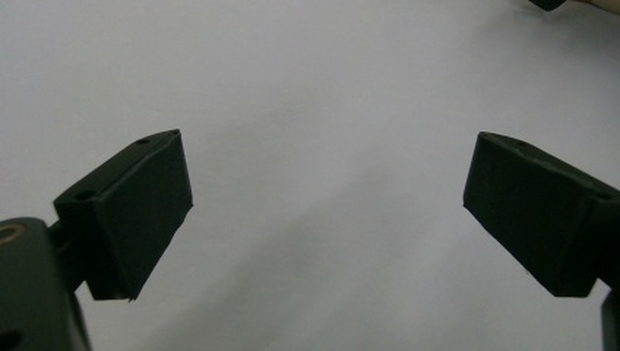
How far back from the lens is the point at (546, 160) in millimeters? ~71 millimetres
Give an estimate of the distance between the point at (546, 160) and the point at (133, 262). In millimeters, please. ~95 millimetres
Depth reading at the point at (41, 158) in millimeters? ~162 millimetres
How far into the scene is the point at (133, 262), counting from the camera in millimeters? ~69 millimetres
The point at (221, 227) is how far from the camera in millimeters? ~149 millimetres
